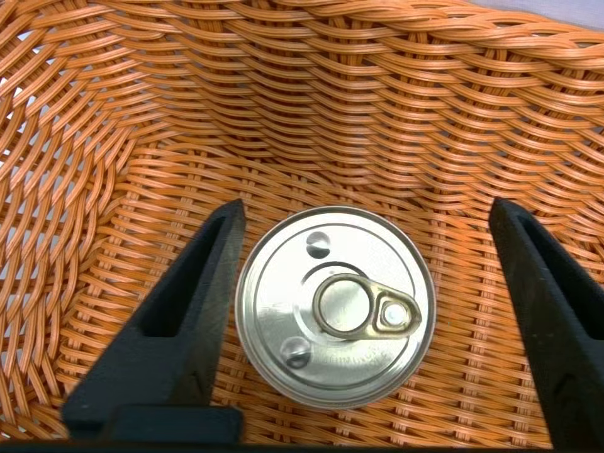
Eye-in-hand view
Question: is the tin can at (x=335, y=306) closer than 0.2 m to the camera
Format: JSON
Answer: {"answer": true}

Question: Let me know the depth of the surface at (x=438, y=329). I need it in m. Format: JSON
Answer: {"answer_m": 0.17}

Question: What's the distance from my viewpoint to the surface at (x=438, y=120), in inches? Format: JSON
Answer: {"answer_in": 6}

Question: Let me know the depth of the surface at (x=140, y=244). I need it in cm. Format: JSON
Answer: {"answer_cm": 19}

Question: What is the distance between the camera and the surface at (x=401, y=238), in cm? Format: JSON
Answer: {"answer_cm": 14}

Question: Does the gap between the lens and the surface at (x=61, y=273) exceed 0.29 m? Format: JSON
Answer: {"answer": false}

